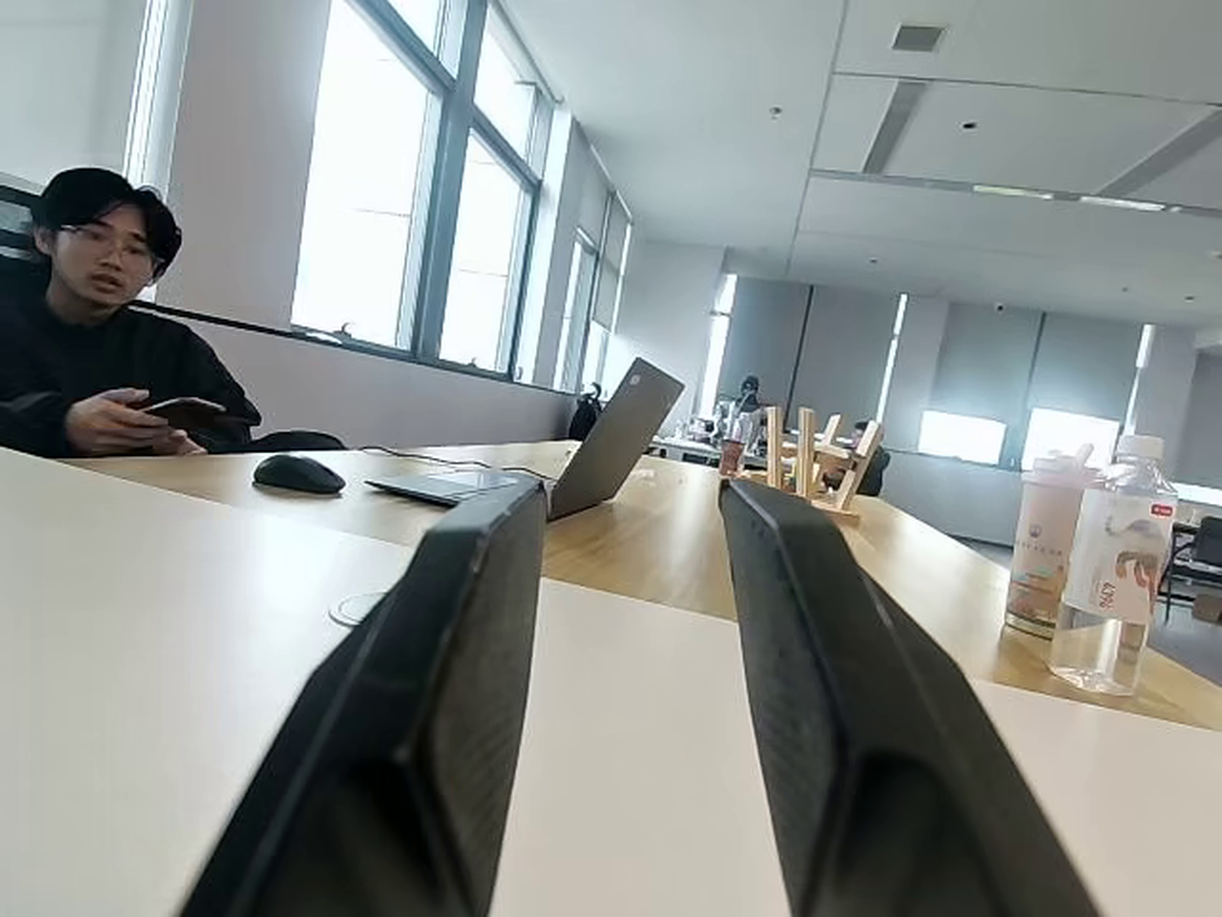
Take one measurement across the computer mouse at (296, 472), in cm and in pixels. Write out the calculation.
Physical size: about 11.7 cm
Edges: (257, 466), (344, 480)
Size in the image = sqrt((344 - 257)^2 + (480 - 466)^2) = 88 px
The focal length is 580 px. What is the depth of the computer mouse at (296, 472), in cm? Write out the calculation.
Distance from the camera = focal length * physical size / size in the image = 580 * 11.7 / 88 = 77.1 cm
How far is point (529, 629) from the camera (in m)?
0.087
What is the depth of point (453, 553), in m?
0.069
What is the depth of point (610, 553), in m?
0.712
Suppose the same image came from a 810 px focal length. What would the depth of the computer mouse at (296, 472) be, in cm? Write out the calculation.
Distance from the camera = focal length * physical size / size in the image = 810 * 11.7 / 88 = 107.7 cm
